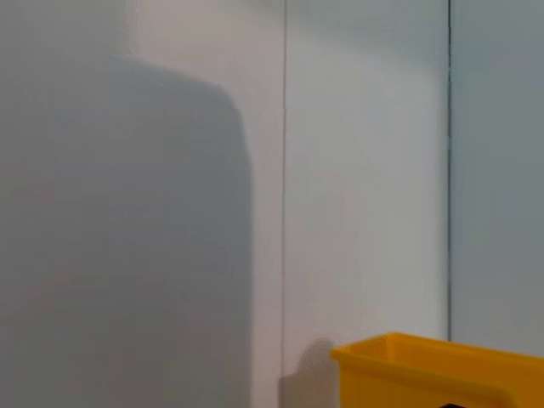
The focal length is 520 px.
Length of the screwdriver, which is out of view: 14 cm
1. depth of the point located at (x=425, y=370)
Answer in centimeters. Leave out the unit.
48.8
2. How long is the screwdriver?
14 cm
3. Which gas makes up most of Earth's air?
Nitrogen
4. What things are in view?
A yellow plastic bin, a pale panelled wall and shadows
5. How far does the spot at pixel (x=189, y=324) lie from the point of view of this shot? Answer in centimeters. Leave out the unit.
52.6
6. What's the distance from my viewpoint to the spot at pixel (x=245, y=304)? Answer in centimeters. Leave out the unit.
57.5
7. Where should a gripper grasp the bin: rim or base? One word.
Rim
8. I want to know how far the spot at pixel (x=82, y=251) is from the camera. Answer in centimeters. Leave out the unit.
45.0
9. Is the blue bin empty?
The bin in view is yellow, not blue, and its inside can't be fully seen.
